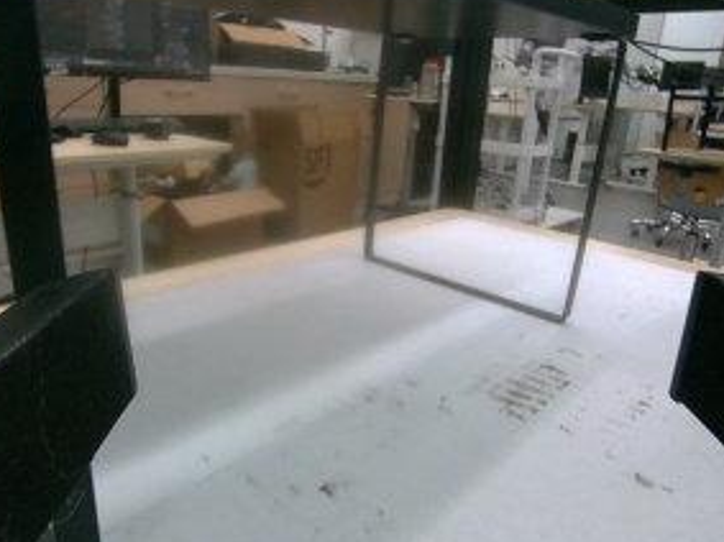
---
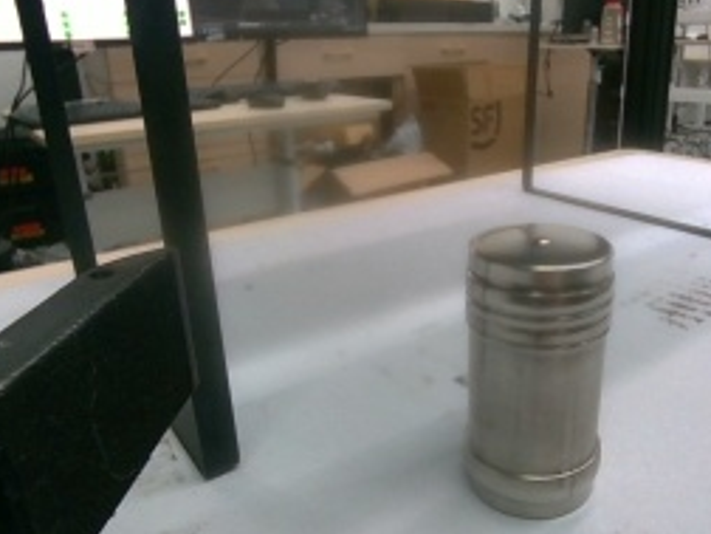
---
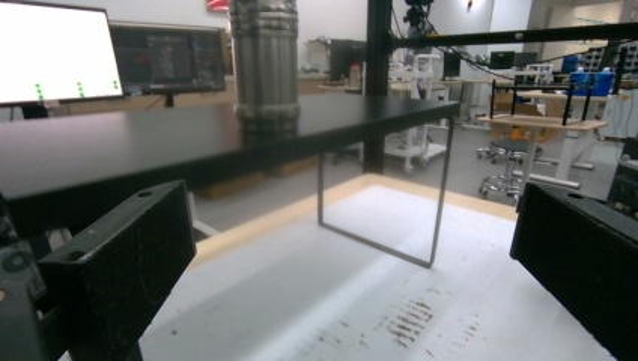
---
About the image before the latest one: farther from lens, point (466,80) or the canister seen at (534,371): Point (466,80).
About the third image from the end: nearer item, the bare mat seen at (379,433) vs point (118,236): The bare mat seen at (379,433).
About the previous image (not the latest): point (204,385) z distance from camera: 19.6 centimetres.
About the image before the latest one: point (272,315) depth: 32.4 centimetres.
